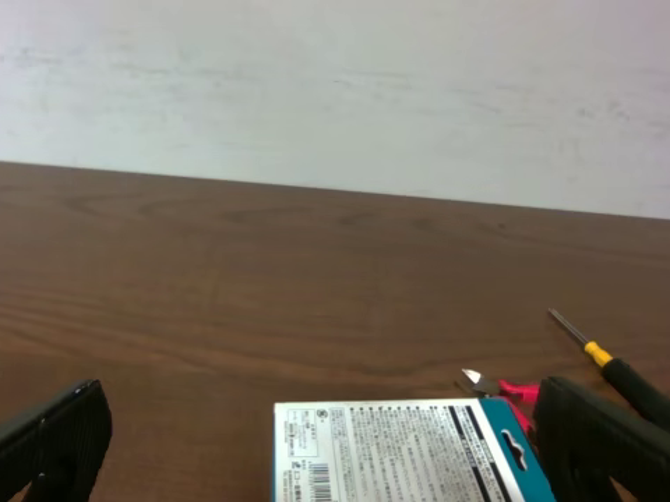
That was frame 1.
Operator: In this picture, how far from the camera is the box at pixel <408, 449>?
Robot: Roughly 25.9 centimeters.
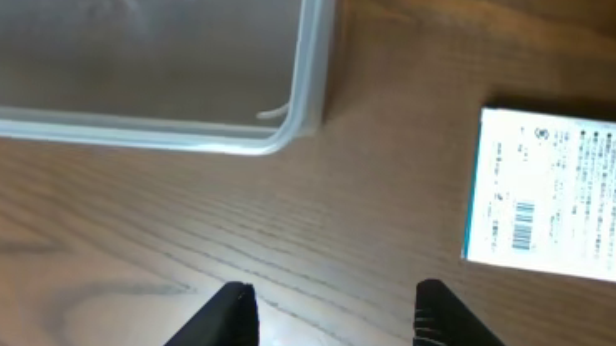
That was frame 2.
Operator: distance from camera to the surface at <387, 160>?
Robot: Roughly 29.5 centimeters.
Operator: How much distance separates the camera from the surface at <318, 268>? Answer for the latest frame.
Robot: Roughly 30.6 centimeters.
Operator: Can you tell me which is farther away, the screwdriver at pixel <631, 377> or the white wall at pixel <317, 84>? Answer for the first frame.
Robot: The white wall.
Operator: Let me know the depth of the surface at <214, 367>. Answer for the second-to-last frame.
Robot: Roughly 32.7 centimeters.
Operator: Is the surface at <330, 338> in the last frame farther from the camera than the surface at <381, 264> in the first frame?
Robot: No.
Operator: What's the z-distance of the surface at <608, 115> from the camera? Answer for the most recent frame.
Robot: Roughly 26.9 centimeters.
